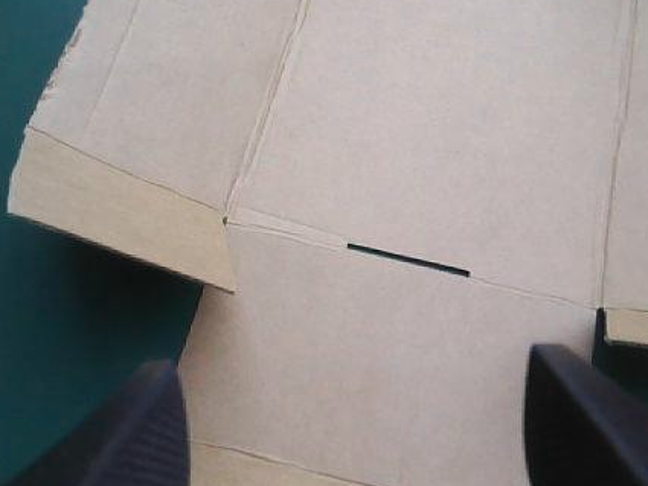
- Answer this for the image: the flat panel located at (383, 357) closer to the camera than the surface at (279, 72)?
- yes
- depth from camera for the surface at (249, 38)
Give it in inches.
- approx. 16.1 in
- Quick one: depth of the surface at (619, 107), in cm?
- approx. 39.0 cm
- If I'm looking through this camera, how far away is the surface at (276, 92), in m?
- approx. 0.395 m
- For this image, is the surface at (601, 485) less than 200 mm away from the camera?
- yes
